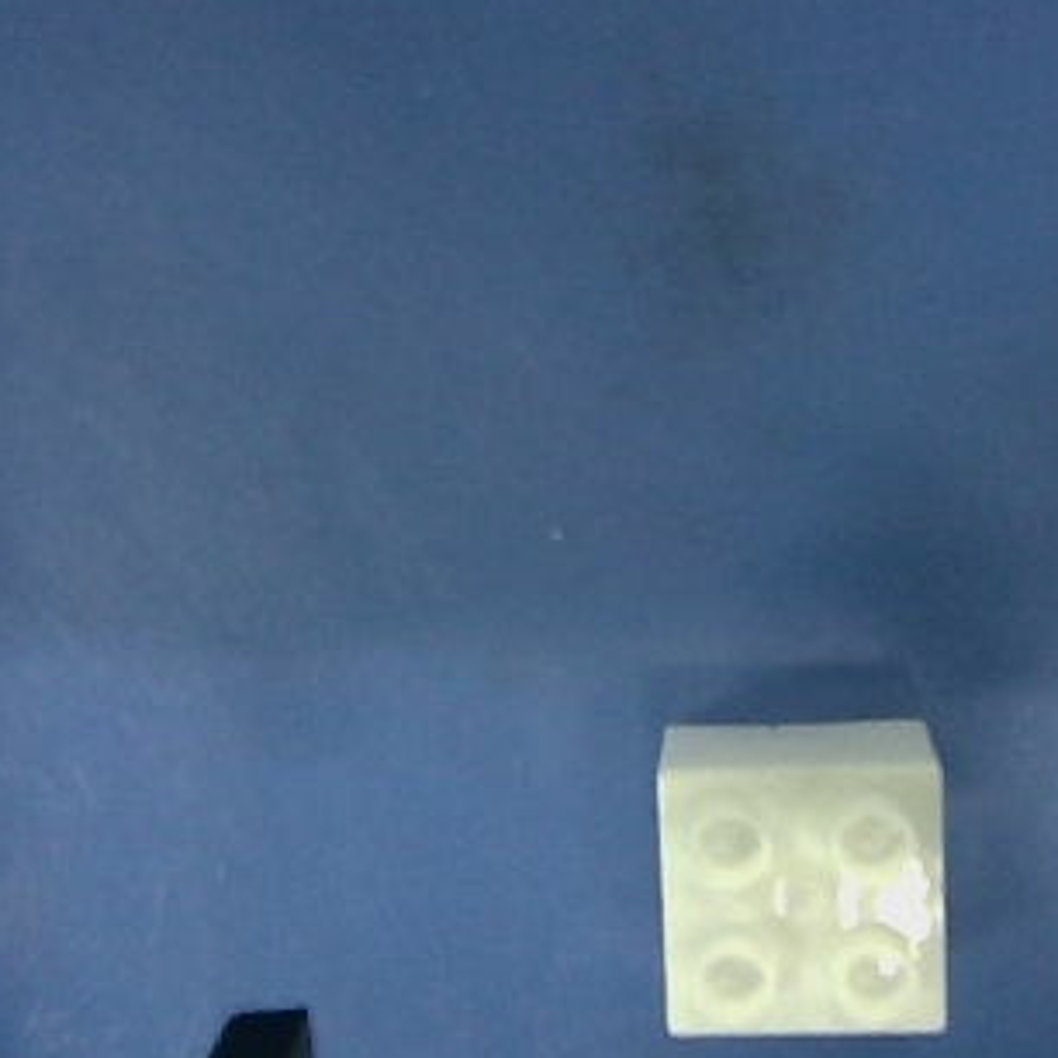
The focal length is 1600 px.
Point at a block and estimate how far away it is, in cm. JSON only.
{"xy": [800, 834], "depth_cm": 18.5}
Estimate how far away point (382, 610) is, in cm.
20.5
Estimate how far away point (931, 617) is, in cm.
20.2
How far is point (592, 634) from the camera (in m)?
0.204
